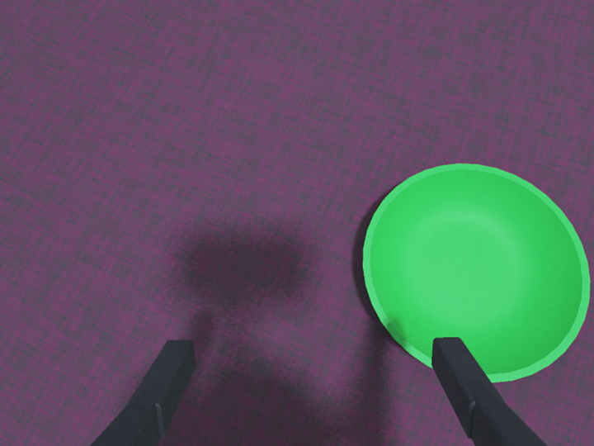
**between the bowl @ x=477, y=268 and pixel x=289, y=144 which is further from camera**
It's pixel x=289, y=144.

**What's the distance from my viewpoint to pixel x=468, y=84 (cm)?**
The depth is 22.1 cm.

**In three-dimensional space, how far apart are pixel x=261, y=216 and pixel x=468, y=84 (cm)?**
Looks like 13.6 cm.

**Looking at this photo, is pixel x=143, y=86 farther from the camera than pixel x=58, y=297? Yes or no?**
Yes

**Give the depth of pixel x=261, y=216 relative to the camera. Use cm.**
Its depth is about 20.5 cm.

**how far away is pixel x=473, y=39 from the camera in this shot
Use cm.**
Close to 23.0 cm.

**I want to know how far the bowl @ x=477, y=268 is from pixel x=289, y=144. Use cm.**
That's roughly 11.3 cm.

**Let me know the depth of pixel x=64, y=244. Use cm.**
Roughly 20.5 cm from the viewpoint.

